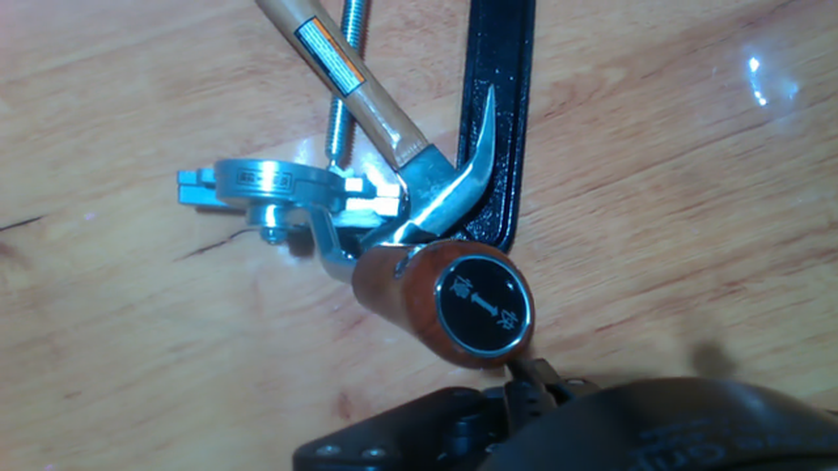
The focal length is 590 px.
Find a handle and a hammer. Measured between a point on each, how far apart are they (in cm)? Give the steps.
Handle: at (335, 59), depth ≈ 38.4 cm
Hammer: at (443, 189), depth ≈ 37.9 cm
Difference across the image ≈ 10.9 cm
Depth difference = 38.4 - 37.9 = 0.5 cm
Straight-line distance = √(difference across the image² + depth difference²) = √(10.9² + 0.5²) = 10.9 cm
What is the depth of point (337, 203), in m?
0.380
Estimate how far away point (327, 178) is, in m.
0.358
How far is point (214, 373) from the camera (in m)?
0.416
